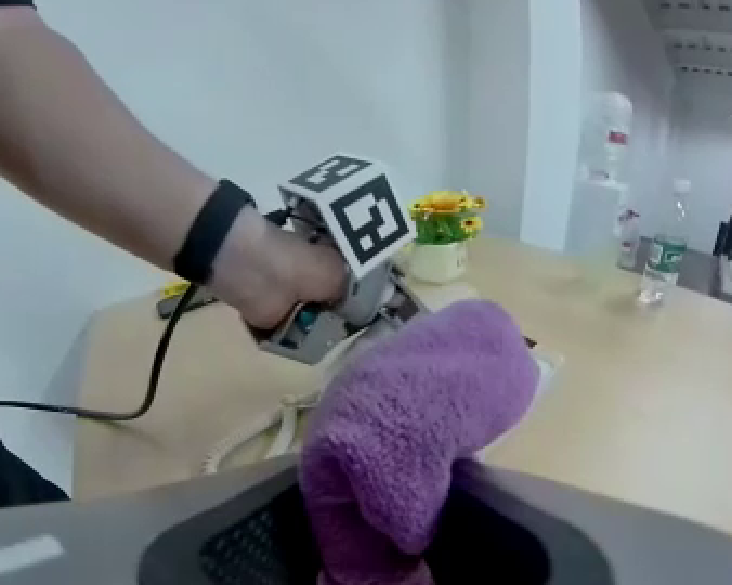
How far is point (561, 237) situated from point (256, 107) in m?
1.45

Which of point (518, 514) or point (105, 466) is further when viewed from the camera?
point (105, 466)

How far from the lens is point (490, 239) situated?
0.87 meters

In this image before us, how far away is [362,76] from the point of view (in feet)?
2.80

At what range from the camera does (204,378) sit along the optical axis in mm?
417

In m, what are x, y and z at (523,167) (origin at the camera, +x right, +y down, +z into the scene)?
(0.567, -0.458, 1.078)

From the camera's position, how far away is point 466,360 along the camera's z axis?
0.09 meters

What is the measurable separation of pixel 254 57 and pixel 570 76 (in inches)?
49.93

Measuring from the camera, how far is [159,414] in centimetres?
35.8

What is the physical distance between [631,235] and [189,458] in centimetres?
334.9

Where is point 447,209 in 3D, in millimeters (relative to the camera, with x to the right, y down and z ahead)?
(151, -157, 590)

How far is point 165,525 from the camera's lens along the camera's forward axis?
0.183 feet

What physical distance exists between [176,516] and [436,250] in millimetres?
589

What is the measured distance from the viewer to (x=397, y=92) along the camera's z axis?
938 millimetres

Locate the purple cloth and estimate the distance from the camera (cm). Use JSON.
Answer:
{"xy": [414, 401], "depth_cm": 8.4}

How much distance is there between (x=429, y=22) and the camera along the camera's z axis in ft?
3.00

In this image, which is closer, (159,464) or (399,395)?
(399,395)

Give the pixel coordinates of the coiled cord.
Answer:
(241, 438)

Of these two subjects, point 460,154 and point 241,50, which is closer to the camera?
point 241,50
